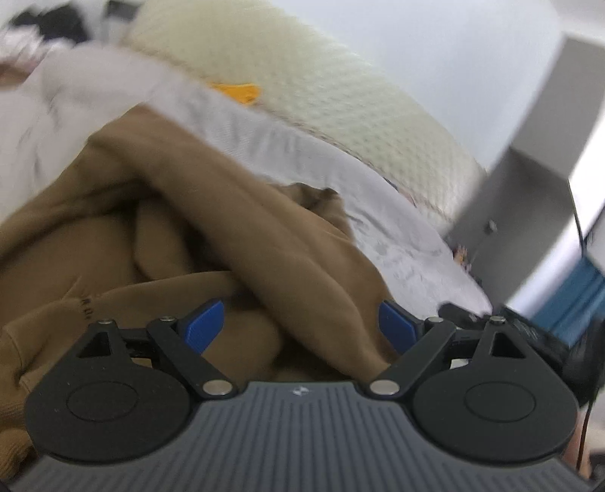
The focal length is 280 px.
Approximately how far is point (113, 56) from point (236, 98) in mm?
472

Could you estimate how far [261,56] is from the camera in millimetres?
915

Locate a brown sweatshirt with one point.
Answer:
(212, 212)

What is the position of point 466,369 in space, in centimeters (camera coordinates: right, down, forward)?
(4.4, 3.5, 6.0)

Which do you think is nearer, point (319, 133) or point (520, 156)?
point (319, 133)

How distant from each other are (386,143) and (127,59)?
1.103 meters

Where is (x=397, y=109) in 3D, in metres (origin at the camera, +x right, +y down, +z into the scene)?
(0.433, -0.577, 1.143)

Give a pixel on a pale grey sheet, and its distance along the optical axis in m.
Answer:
(295, 151), 0.790 m

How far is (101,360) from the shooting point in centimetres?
5.9

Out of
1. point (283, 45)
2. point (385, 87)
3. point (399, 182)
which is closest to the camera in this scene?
point (283, 45)

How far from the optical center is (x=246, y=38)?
0.862m

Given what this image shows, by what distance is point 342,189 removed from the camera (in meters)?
0.854

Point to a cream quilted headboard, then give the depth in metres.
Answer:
(321, 94), 1.044 metres

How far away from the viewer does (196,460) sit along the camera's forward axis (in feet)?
0.121

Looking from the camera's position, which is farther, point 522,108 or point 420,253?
point 522,108

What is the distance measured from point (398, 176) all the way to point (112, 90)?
4.040ft

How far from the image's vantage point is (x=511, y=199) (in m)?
1.576

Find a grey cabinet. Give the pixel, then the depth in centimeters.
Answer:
(529,197), 145.4 centimeters

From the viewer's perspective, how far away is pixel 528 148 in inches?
47.94

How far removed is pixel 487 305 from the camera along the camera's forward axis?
964mm

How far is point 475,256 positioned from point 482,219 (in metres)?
0.299
